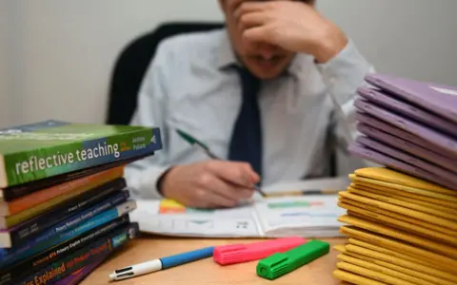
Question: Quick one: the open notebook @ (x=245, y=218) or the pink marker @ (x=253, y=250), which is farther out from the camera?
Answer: The open notebook

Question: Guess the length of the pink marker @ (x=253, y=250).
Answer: 4.1 in

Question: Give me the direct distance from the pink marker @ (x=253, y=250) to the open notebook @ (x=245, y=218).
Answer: 4.7 in

